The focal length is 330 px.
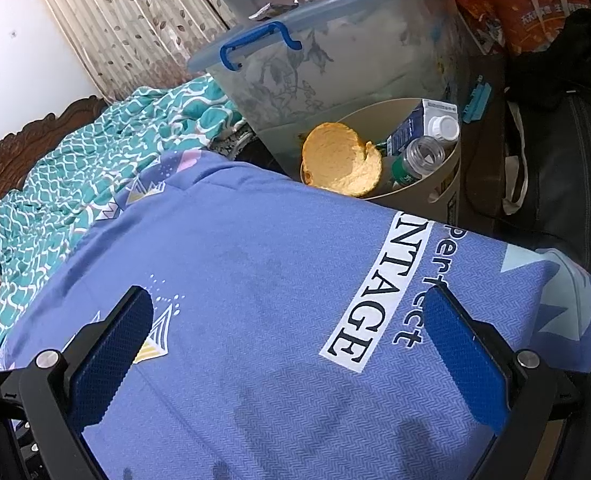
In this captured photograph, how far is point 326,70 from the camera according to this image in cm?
44.5

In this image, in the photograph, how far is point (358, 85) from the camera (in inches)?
17.53

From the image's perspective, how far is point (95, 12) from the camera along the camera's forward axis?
4.546 feet

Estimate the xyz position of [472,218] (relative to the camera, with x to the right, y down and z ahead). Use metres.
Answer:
(0.295, -0.028, 0.498)

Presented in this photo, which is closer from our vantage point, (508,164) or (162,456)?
(162,456)

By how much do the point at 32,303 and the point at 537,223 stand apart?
0.991m

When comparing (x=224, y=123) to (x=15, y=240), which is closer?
(x=224, y=123)

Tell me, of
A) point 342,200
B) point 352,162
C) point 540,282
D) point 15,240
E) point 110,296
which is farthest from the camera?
point 15,240

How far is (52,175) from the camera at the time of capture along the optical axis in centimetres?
163.2

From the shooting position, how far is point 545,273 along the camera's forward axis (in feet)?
0.581

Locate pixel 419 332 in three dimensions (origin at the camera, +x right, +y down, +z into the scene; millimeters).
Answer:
(79, 61, 198)

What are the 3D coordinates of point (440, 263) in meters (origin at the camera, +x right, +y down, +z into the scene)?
(0.104, 0.019, 0.223)

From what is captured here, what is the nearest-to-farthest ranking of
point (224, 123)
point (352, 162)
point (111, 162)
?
point (352, 162)
point (224, 123)
point (111, 162)

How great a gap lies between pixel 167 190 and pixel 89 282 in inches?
8.73

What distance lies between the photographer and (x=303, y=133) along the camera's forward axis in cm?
59.0

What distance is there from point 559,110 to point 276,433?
0.716 metres

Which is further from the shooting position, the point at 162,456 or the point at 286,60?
the point at 286,60

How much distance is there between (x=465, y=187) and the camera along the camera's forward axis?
21.35 inches

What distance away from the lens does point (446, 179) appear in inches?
12.95

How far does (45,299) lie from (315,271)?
1.916ft

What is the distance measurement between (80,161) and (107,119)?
343mm

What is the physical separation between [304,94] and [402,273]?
0.382 m

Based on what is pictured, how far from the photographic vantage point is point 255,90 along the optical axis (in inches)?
21.77
